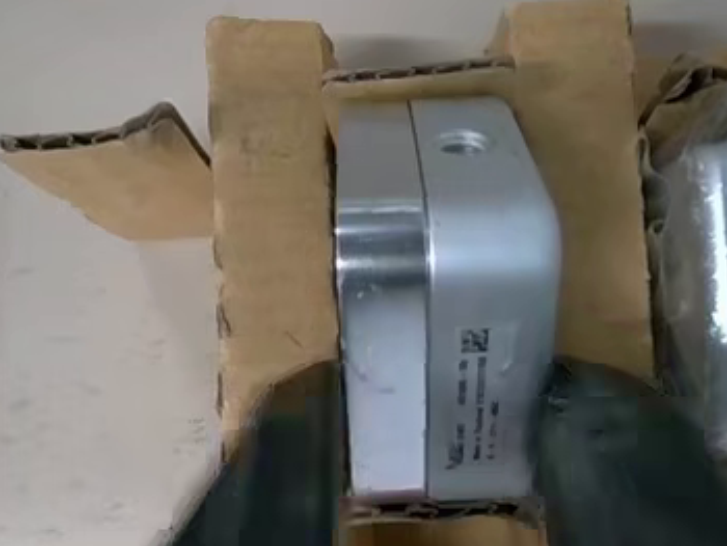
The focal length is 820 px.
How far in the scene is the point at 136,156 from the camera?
11.1 cm

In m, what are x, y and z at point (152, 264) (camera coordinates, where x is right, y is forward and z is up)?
(-0.038, 0.148, 0.001)

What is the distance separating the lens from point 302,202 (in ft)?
0.37

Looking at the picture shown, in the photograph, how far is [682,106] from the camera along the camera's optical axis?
10.9cm

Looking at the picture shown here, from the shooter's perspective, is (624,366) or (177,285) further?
(177,285)

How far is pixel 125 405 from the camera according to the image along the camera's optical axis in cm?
14.8

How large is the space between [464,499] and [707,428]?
32mm

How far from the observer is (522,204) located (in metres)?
0.09

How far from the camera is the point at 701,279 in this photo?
0.10m

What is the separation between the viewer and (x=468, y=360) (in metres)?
0.09

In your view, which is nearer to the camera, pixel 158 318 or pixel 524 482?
pixel 524 482

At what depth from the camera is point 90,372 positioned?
0.488 feet

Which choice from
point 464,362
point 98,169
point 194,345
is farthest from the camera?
point 194,345

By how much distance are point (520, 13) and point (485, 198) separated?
0.138ft

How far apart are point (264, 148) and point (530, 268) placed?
0.05m

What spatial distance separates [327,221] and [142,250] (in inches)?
1.96

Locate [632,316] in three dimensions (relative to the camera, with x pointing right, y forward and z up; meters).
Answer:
(0.036, 0.111, -0.006)

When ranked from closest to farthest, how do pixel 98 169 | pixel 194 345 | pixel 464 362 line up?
1. pixel 464 362
2. pixel 98 169
3. pixel 194 345

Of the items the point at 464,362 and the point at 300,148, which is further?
the point at 300,148

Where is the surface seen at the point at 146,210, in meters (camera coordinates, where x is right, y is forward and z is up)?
(-0.035, 0.132, 0.010)

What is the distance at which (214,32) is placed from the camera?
0.380ft
